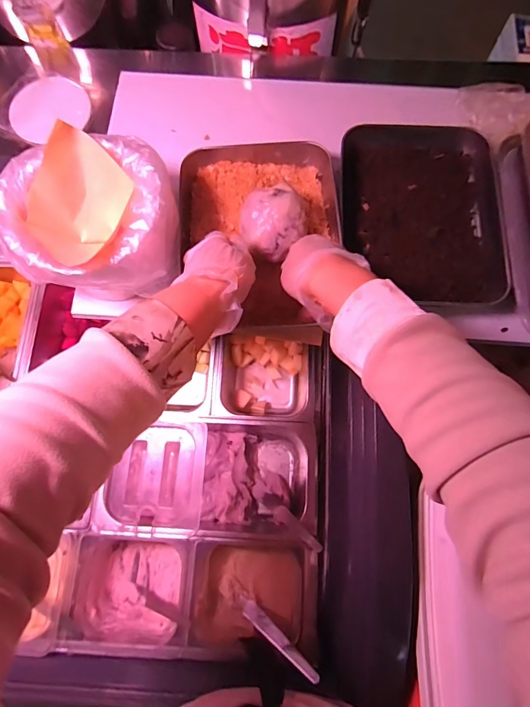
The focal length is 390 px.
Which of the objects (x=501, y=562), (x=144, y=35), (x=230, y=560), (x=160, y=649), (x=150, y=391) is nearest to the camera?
(x=501, y=562)

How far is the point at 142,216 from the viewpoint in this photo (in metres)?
0.397

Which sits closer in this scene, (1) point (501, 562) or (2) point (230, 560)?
(1) point (501, 562)

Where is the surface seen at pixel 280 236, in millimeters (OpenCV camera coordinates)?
(18, -136, 451)

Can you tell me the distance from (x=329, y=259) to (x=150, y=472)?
1.457ft

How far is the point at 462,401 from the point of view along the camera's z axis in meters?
0.238

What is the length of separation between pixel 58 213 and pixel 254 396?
424 millimetres

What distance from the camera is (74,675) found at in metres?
0.556

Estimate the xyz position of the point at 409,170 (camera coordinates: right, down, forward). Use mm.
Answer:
(194, -246, 519)

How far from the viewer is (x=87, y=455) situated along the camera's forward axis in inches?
9.71

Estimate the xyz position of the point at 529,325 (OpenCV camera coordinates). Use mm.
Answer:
(296, -31, 432)

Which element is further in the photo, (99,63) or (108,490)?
(99,63)

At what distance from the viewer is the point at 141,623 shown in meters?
0.590

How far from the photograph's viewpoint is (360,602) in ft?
1.459

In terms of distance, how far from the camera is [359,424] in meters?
0.478

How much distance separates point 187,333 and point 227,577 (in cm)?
48.5

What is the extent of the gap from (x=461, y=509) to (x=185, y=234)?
427mm

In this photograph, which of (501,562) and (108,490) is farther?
(108,490)

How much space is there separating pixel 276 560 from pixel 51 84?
2.685 ft

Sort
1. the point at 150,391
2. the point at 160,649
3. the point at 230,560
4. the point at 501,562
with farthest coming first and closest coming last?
the point at 230,560 > the point at 160,649 > the point at 150,391 > the point at 501,562

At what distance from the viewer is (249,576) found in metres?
0.606

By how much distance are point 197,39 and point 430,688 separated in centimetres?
97.8

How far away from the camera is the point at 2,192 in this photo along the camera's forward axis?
1.313 ft
